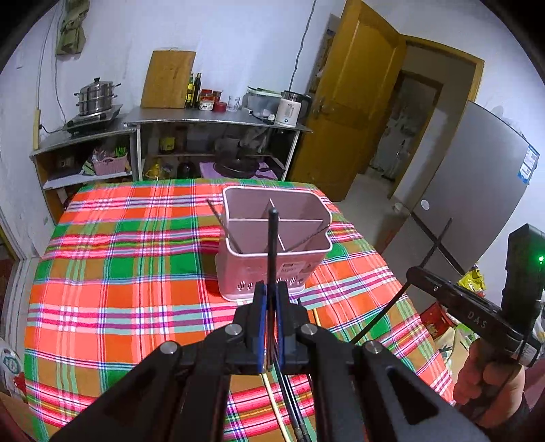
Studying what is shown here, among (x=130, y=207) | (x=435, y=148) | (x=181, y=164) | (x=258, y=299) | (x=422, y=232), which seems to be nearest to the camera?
(x=258, y=299)

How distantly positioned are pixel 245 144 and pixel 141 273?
1.417m

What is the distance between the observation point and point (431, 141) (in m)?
1.915

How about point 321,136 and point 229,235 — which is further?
point 321,136

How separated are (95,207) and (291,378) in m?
0.518

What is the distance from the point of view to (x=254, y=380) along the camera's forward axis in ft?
0.720

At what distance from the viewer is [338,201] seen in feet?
7.068

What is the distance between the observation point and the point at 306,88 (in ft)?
4.786

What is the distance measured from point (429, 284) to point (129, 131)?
122.2cm

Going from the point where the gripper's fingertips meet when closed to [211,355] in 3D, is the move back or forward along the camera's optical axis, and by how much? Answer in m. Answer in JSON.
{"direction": "back", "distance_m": 0.064}

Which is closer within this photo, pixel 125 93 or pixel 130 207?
pixel 130 207

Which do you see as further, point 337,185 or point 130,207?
point 337,185

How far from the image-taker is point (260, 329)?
0.085 m

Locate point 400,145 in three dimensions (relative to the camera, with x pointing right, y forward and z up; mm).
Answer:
(2495, 3166, 1681)

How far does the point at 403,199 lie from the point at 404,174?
1.183 feet

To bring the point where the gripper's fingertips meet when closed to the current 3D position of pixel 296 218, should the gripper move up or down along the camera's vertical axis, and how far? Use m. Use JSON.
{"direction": "up", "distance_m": 0.060}

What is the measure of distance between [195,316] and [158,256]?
4.85 inches

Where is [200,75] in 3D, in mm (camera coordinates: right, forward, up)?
(-468, 1072, 1078)

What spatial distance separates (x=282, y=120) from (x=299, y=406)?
1.359 m

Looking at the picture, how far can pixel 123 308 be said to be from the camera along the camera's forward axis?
23.3cm

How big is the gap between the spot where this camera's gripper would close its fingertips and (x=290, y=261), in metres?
0.141

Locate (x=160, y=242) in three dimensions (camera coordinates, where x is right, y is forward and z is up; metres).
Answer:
(-0.192, 0.338, -0.016)

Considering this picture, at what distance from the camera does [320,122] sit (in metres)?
1.358

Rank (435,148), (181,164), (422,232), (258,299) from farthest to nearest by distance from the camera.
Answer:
(435,148) > (181,164) > (422,232) > (258,299)

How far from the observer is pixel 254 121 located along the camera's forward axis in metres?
1.144

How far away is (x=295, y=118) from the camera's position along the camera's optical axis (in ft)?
3.874

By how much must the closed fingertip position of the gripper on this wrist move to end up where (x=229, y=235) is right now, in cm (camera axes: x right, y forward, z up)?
(-4.7, 11.4, 3.3)
